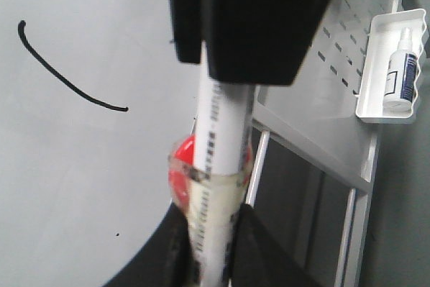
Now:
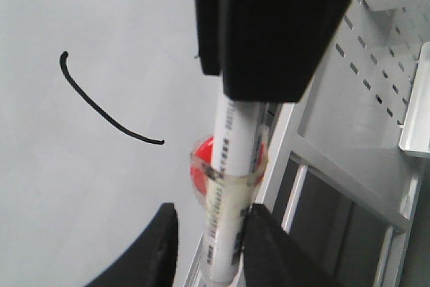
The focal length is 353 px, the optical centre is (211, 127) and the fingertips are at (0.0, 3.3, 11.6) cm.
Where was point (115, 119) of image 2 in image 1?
[76, 86]
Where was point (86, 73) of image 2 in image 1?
[51, 46]
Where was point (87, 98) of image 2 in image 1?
[47, 65]
